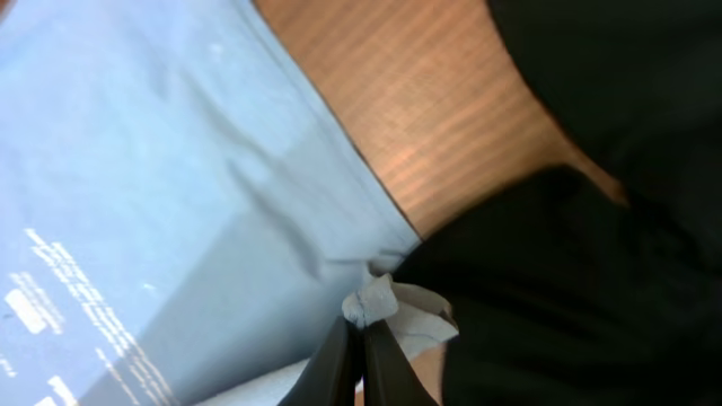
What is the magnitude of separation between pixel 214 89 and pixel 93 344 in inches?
9.23

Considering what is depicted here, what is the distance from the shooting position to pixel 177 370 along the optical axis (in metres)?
0.281

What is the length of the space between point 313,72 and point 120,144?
0.157 meters

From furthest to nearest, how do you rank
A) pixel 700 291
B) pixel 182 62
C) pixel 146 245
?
1. pixel 146 245
2. pixel 182 62
3. pixel 700 291

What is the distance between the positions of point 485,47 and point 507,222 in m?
0.099

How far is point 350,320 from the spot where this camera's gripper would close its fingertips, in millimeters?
9

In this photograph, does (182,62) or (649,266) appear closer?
(649,266)

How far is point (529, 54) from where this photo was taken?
0.643ft

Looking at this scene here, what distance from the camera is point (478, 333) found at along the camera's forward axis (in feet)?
0.728

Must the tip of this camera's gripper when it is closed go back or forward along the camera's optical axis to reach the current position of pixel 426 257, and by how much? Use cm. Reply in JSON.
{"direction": "forward", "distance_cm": 12.9}

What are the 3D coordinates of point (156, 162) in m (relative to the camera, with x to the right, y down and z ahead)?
(-0.145, -0.028, 0.262)

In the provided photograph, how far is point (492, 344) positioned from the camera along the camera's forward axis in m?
0.220

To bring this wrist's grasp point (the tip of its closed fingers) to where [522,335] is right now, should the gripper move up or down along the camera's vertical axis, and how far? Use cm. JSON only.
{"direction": "down", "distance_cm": 4.4}

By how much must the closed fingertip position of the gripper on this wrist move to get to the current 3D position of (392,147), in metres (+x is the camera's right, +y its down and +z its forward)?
(0.021, -0.068, 0.127)

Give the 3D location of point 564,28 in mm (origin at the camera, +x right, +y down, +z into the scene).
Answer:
(108, -90, 190)

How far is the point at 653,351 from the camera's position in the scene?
7.61 inches

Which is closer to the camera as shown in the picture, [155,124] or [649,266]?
[649,266]

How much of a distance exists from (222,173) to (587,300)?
23.8 cm

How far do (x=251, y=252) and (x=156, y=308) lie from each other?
0.096 metres

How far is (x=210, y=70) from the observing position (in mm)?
243

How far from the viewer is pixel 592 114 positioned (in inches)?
7.54

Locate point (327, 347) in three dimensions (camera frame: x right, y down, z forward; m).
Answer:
(-0.006, 0.030, 0.074)

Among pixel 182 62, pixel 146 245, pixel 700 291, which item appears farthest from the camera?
pixel 146 245

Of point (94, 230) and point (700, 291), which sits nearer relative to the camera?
point (700, 291)

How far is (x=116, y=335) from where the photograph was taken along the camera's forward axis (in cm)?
29.1

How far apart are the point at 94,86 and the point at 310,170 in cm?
17.9

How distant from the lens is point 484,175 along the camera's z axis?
0.694 feet
